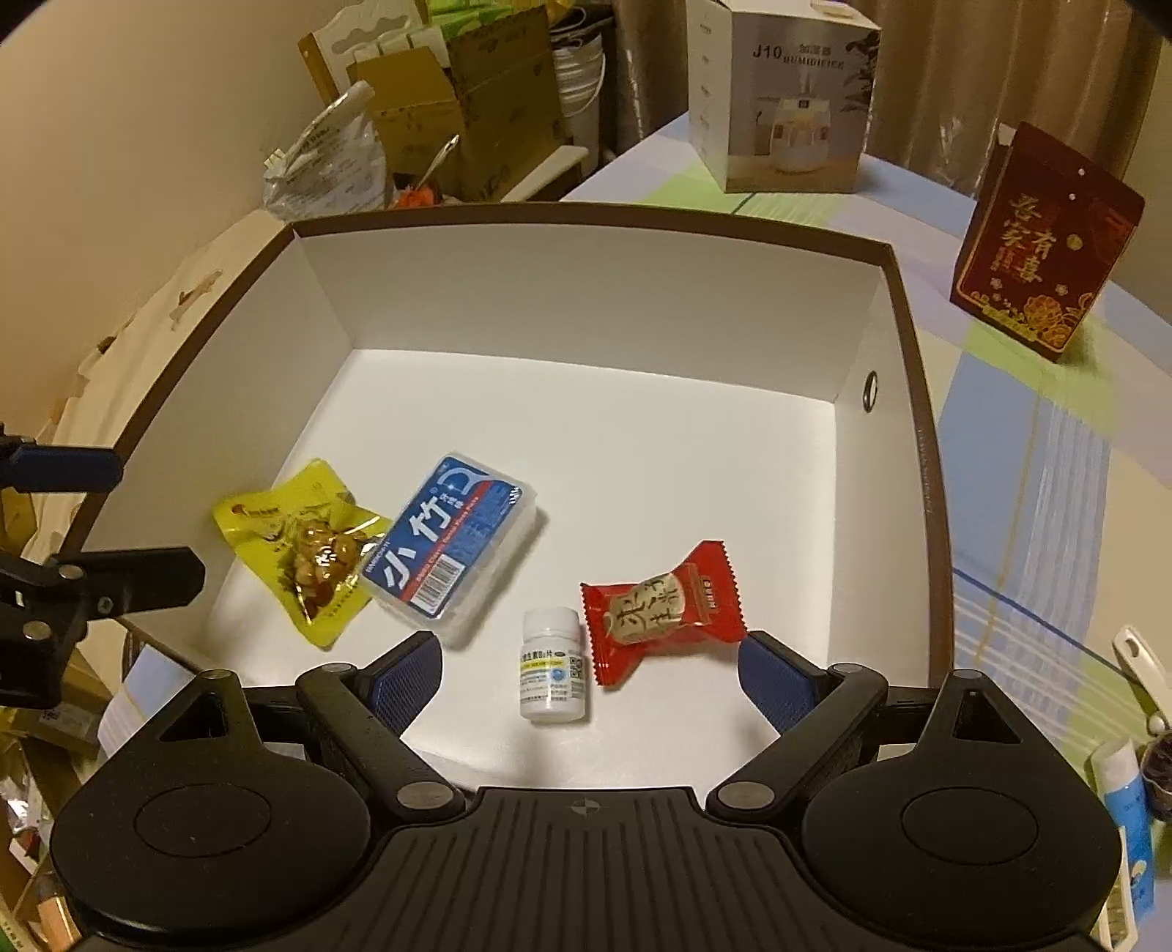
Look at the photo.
Prompt: If the robot visits the yellow pouch at (302, 533) first and then the small white bottle at (551, 646), which way does it travel between them, right or left?
A) right B) left
Response: A)

Prompt: In a horizontally flipped copy of this photo, is the yellow pouch at (302, 533) to the left or right of the small white bottle at (551, 646)?
A) right B) left
Response: A)

Prompt: If this photo were printed as a transparency, would the box at (779, 74) appear on the left or right when viewed face-up?
A) right B) left
Response: A)

